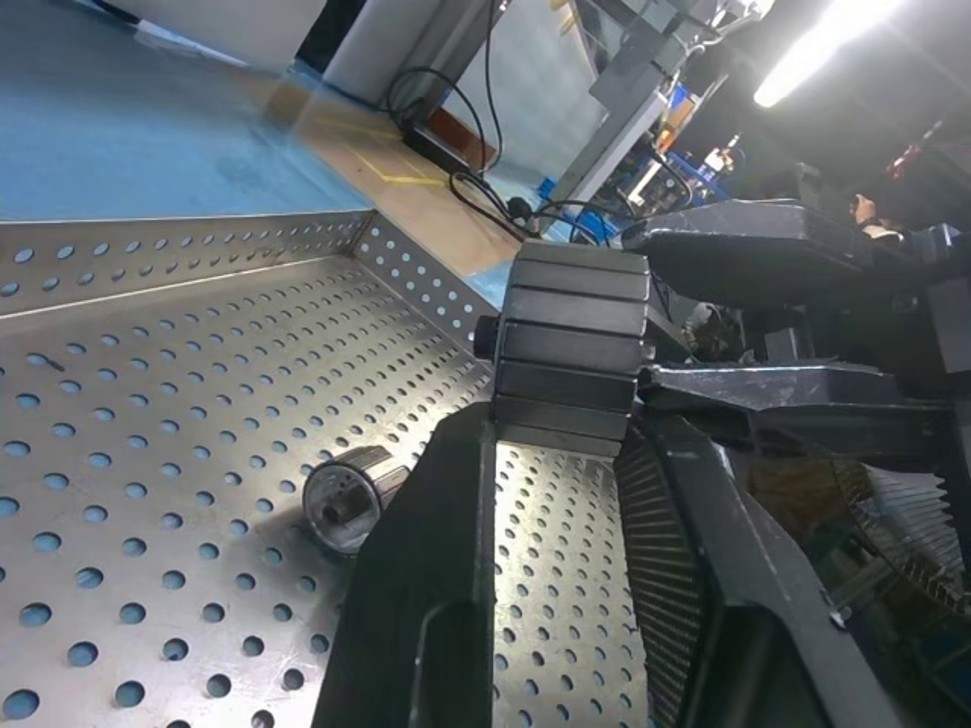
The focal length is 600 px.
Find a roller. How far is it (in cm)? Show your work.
Location: (569, 340)
Endpoints: (564, 449), (596, 248)
Apparent size = √((596 - 564)² + (449 - 248)²) = 204 px
True size ≈ 3.6 cm
Depth = focal length × true size / apparent size = 600 × 3.6 / 204 = 10.6 cm
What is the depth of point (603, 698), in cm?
23.1
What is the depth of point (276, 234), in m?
0.327
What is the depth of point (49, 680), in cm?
12.7
